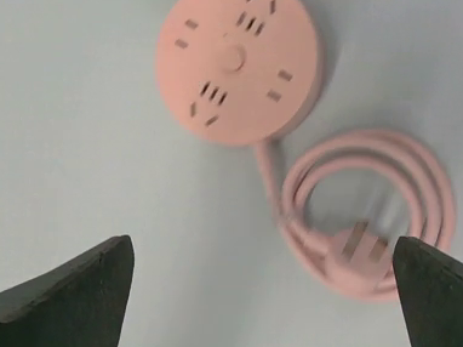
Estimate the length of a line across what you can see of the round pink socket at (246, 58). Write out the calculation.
Actual size ~ 10.6 cm
Endpoints: (156, 58), (321, 58)
Size in pixels = 321 - 156 = 165 px
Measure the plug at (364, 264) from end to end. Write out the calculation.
Actual size ~ 4.0 cm
Endpoints: (335, 235), (381, 281)
Size in pixels = sqrt((381 - 335)**2 + (281 - 235)**2) = 65 px
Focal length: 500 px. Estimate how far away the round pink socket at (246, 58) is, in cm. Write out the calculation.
Depth = focal length * actual size / size in pixels = 500 * 10.6 / 165 = 32.1 cm
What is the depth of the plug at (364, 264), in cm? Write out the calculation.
Depth = focal length * actual size / size in pixels = 500 * 4.0 / 65 = 30.8 cm
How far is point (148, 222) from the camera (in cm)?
35.7
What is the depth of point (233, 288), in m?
0.346
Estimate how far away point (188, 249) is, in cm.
35.1
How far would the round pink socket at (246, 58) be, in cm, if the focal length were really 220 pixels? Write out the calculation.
Depth = focal length * actual size / size in pixels = 220 * 10.6 / 165 = 14.1 cm
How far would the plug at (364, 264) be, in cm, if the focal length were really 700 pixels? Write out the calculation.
Depth = focal length * actual size / size in pixels = 700 * 4.0 / 65 = 43.1 cm
